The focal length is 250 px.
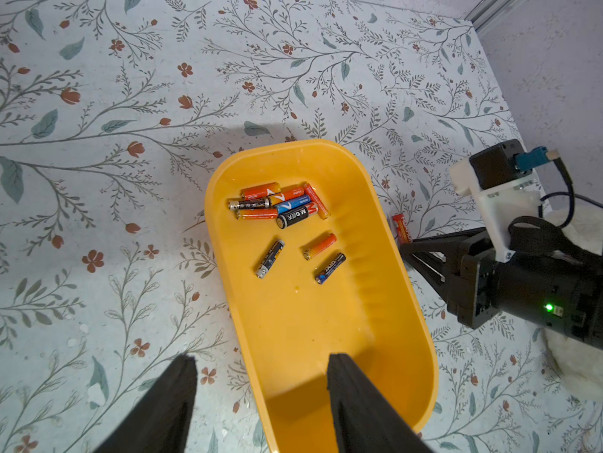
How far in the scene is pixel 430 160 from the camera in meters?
0.398

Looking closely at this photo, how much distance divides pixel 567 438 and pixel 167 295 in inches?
21.40

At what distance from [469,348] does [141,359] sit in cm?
38.0

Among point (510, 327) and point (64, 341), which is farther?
point (510, 327)

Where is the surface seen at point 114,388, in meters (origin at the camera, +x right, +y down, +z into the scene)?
(-0.147, 0.119, 0.183)

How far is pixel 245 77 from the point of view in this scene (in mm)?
296

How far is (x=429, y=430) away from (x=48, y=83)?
508 mm

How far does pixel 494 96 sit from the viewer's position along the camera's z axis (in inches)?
20.10

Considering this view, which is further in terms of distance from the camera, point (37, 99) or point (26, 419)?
point (37, 99)

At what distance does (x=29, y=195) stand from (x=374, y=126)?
1.267 ft

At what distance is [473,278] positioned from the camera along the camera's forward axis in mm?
246

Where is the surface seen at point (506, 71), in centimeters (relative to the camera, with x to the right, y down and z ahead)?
(43.5, -31.4, 60.7)

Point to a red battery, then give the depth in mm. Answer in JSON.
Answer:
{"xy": [401, 228], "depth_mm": 336}

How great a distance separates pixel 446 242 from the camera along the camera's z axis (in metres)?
0.276

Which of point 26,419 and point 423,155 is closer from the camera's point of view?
point 26,419

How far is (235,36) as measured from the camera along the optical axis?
0.303m

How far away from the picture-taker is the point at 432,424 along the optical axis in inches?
11.99

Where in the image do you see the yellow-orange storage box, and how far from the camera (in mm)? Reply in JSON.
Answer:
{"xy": [320, 325], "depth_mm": 264}

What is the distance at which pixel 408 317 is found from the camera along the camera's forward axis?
0.254 meters
